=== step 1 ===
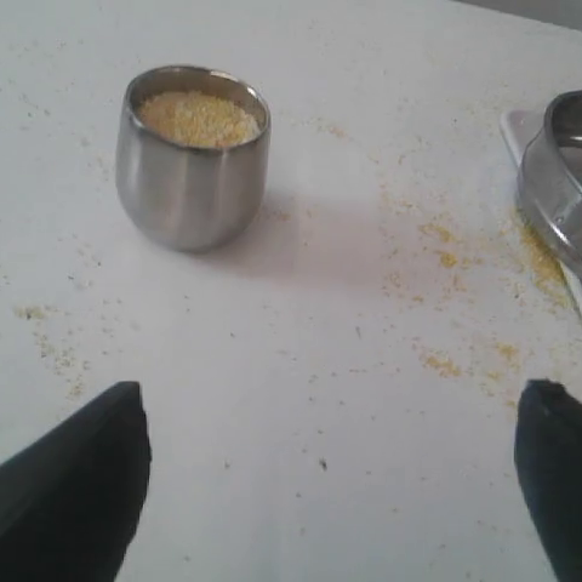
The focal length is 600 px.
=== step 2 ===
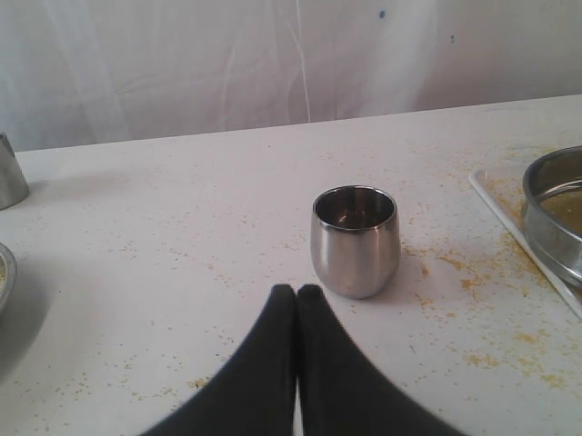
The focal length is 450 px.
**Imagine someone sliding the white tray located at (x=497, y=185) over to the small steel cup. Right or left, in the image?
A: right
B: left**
B

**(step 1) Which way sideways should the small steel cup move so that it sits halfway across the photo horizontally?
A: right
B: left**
A

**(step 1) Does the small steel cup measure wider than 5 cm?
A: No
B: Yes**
B

